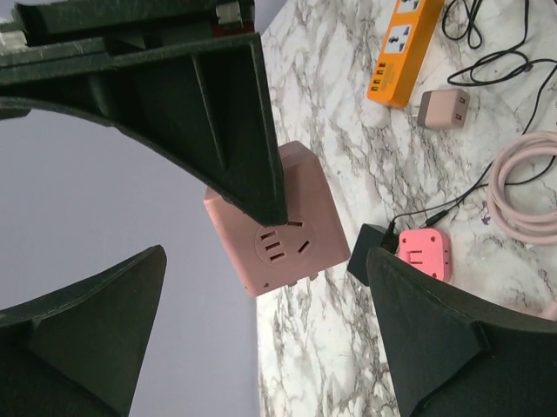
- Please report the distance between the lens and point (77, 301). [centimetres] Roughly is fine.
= 9
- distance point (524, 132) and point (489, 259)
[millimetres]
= 127
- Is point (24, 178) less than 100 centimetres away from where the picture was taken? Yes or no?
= yes
